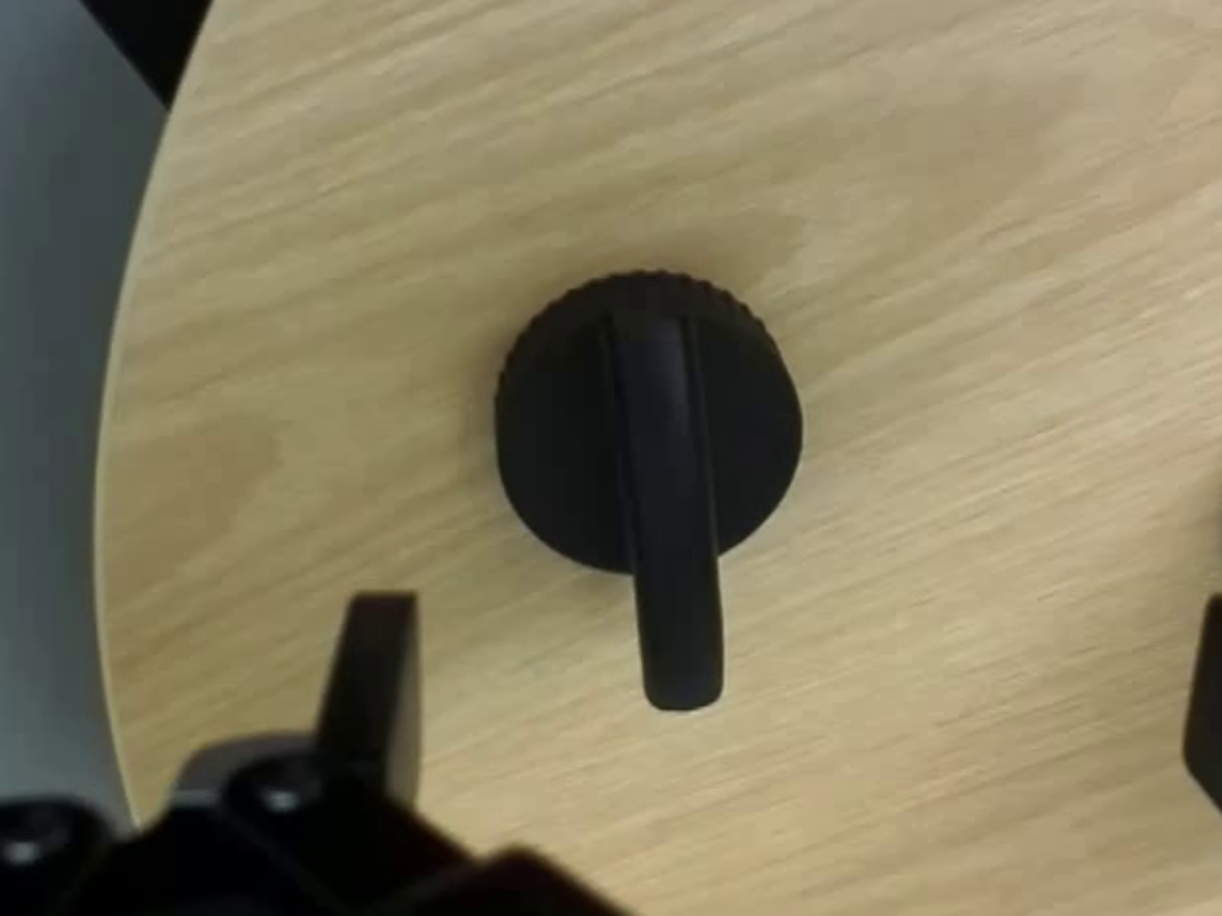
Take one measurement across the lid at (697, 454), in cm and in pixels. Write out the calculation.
Real span: about 6.5 cm
Edge pixels: (559, 554), (793, 386)
Apparent span = sqrt((793 - 559)^2 + (554 - 386)^2) = 288 px
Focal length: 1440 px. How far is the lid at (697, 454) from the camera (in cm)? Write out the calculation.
Depth = focal length * real span / apparent span = 1440 * 6.5 / 288 = 32.5 cm
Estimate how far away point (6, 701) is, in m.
0.470
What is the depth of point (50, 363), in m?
0.617
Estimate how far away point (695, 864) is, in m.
0.407
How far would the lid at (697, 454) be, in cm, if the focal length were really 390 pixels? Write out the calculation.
Depth = focal length * real span / apparent span = 390 * 6.5 / 288 = 8.8 cm
